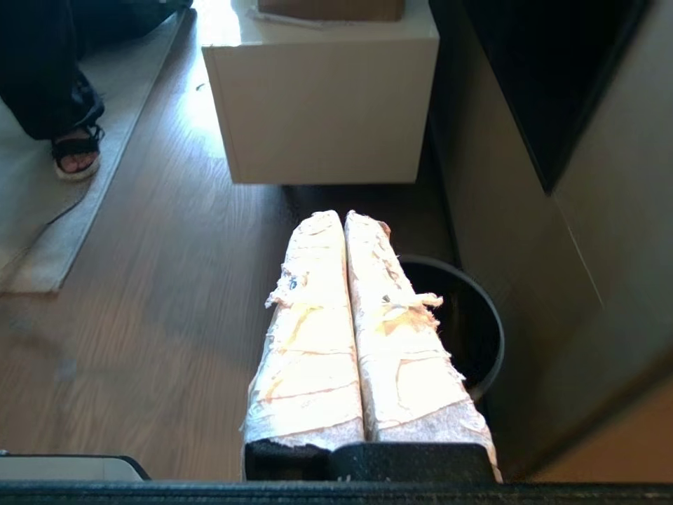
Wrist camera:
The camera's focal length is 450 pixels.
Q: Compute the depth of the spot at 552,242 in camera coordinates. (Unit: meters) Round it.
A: 0.53 meters
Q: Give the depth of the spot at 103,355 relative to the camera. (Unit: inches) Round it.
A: 32 inches
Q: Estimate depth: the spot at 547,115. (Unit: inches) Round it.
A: 21 inches
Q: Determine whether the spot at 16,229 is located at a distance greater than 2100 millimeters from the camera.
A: No
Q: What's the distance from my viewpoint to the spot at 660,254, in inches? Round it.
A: 14 inches
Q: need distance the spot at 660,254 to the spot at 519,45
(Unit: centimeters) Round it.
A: 39 centimeters
